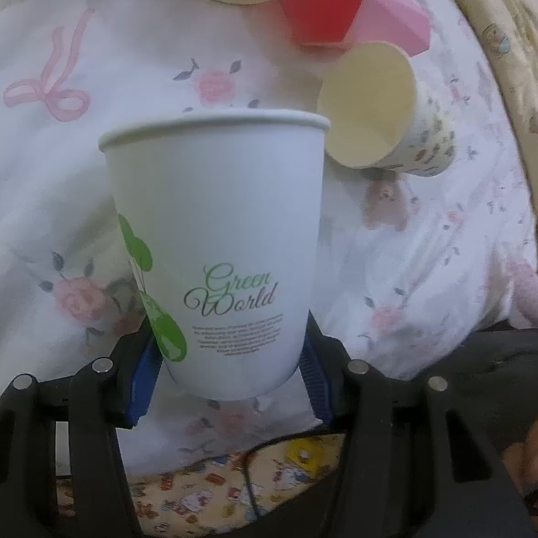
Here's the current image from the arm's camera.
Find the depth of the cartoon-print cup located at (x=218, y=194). approx. 2.3 inches
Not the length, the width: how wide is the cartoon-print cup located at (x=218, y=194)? approx. 2.1 inches
